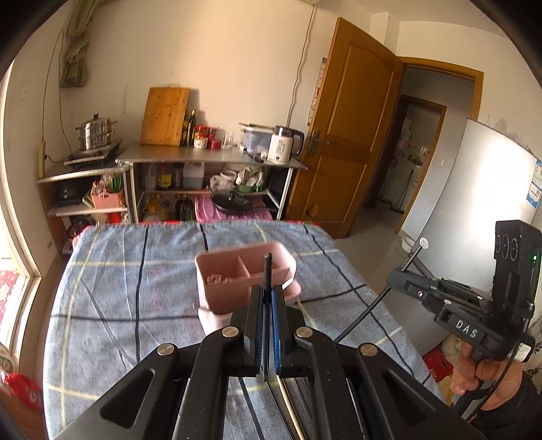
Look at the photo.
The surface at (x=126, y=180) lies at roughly 0.97 meters from the camera.
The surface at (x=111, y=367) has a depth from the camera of 0.22 meters.
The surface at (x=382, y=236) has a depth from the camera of 2.45 meters.
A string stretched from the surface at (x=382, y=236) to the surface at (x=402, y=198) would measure 1.74 meters.
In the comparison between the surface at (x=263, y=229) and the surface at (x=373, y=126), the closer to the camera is the surface at (x=263, y=229).
